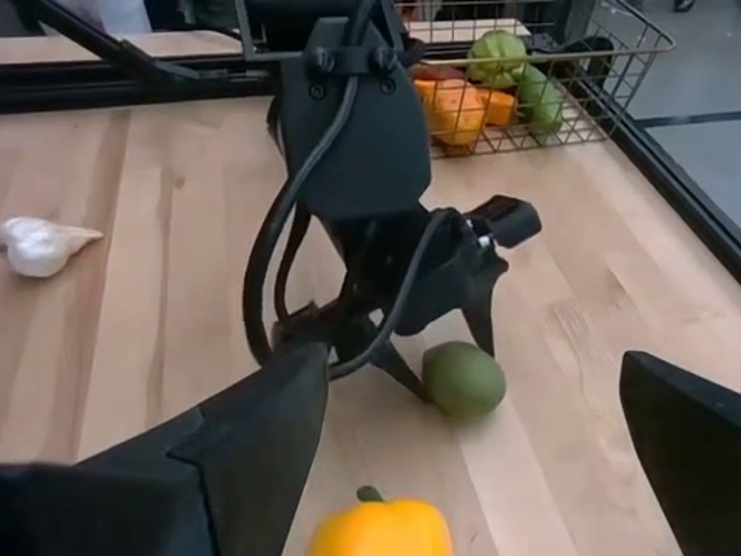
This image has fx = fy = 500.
Would a robot that picked up the yellow pepper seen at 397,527 and carried it to the garlic need to move it farther from the camera or closer to the camera? -> farther
what's the camera-frame offset from the yellow pepper seen at 397,527 to the round green fruit seen at 463,372 (left/right, up/down, forward/back)? (Unit: centimeters) -> 3.6 cm right, then 5.6 cm up, then 9.4 cm forward
Which side of the image would the garlic move toward on its way to the yellow pepper, the left or the right? -> right
To get to the garlic, does the round green fruit seen at 463,372 need to travel up or down in the frame? -> up
